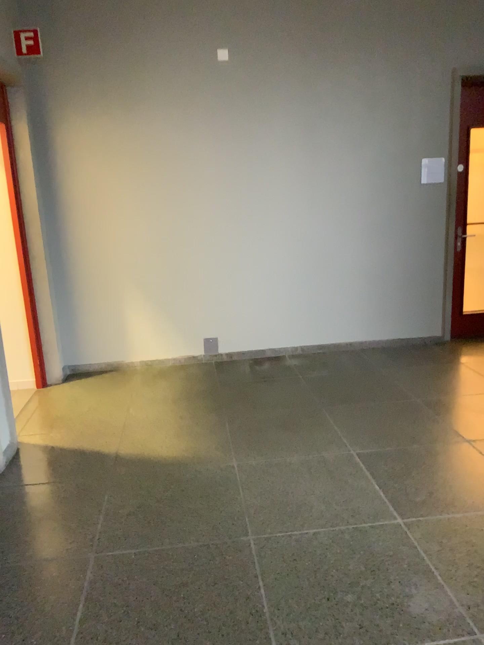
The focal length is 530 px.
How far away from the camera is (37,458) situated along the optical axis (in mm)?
3148

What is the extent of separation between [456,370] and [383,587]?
103 inches

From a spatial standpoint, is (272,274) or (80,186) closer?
(80,186)

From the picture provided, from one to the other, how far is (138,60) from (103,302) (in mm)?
2048

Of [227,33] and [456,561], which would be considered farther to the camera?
[227,33]

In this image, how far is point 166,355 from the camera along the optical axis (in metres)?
4.93

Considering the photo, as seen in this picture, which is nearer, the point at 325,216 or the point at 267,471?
the point at 267,471

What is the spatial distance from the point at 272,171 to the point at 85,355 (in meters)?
2.35

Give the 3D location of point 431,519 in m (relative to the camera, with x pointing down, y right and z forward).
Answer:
(0.92, 0.86, 2.40)

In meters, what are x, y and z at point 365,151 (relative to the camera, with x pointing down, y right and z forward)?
(-1.46, 1.11, 4.75)

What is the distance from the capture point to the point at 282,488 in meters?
2.73

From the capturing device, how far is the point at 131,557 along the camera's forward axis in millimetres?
2252

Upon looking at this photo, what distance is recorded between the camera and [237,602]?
197cm

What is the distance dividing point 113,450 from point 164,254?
2032 millimetres

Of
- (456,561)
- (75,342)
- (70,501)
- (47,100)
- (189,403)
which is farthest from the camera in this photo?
(75,342)

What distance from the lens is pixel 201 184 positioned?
4.64 metres

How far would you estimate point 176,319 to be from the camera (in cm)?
487

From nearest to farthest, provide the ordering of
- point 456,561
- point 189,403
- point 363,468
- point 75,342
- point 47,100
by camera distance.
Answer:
point 456,561, point 363,468, point 189,403, point 47,100, point 75,342

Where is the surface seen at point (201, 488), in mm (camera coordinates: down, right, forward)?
(900, -204, 2766)

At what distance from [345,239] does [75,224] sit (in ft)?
7.87

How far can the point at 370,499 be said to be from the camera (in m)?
2.59

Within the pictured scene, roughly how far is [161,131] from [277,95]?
1.03 meters

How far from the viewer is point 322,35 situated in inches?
178
